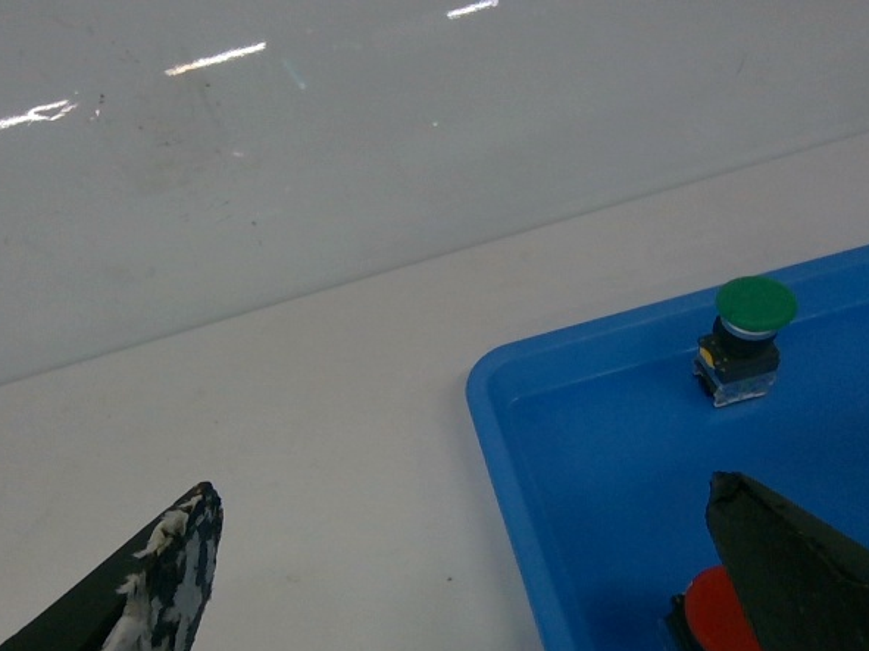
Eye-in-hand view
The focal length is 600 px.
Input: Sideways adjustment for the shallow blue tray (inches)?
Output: Right: 4.2 inches.
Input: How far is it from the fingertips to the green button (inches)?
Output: 10.8 inches.
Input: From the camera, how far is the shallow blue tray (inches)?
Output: 14.1 inches.
